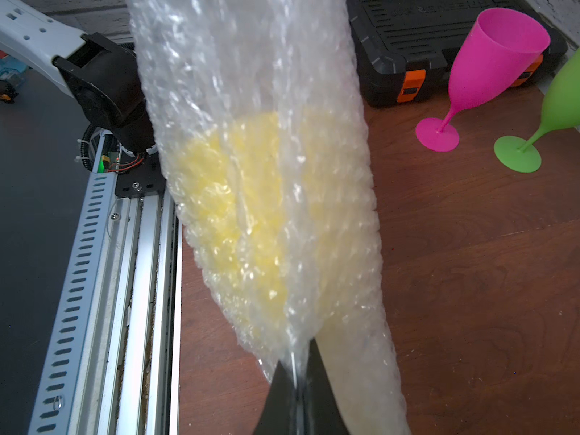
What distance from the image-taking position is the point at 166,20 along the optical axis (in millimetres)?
73

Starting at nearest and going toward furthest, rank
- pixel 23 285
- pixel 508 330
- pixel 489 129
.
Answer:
pixel 508 330, pixel 23 285, pixel 489 129

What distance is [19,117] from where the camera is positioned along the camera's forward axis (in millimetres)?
463

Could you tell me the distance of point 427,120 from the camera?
41.3 cm

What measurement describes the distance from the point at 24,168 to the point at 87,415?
371 millimetres

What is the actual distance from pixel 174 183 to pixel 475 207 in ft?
1.328

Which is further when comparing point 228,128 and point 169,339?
point 169,339

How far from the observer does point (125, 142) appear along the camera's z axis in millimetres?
373

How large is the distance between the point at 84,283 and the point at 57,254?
0.065 meters

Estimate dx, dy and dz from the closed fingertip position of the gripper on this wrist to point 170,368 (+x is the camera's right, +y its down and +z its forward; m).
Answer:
(-0.149, 0.116, 0.202)

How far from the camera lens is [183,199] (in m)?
0.094

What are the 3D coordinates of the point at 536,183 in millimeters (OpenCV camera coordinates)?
(383, -49, 356)

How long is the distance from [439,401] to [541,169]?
36.8 centimetres

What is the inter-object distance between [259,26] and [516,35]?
0.401 m

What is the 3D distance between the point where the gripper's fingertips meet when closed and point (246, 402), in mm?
229

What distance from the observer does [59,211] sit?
37.7 cm

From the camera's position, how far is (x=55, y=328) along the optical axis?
1.011 ft

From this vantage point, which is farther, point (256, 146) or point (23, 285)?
point (23, 285)

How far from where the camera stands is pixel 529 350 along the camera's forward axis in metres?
0.269

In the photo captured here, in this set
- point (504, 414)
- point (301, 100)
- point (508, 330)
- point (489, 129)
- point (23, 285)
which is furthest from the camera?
point (489, 129)

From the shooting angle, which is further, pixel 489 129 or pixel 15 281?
pixel 489 129

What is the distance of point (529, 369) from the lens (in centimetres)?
26.2

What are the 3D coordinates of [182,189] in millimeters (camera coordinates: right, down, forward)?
(-39, -10, 93)

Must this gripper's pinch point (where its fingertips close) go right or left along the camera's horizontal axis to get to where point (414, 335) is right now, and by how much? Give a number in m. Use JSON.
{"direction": "right", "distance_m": 0.138}

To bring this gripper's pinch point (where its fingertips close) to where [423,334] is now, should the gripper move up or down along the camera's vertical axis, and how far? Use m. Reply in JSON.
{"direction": "down", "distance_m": 0.080}

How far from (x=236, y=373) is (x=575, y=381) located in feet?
1.240

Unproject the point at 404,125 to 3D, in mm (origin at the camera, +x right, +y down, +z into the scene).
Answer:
(201, -150, 412)
